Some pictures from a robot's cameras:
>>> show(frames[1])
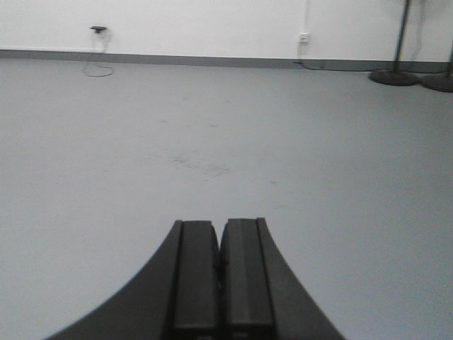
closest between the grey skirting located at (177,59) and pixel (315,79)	Pixel (315,79)
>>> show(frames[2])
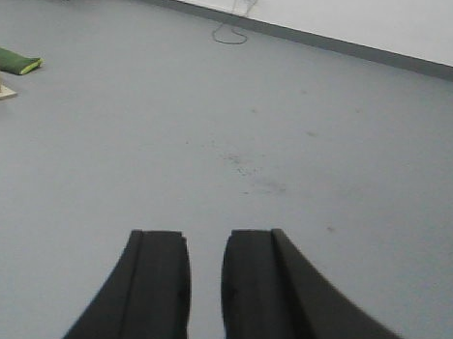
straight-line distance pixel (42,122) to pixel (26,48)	1.3 m
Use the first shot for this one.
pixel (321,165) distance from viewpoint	1.9 m
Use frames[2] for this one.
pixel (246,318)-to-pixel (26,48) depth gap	3.1 m
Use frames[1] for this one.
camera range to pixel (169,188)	1.7 m
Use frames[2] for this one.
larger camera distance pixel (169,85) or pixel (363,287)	Pixel (169,85)
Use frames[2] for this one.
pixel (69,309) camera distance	1.3 m
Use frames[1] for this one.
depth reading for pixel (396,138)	2.1 m
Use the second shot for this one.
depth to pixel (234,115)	2.5 m
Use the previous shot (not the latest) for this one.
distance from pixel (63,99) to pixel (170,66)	1.2 m
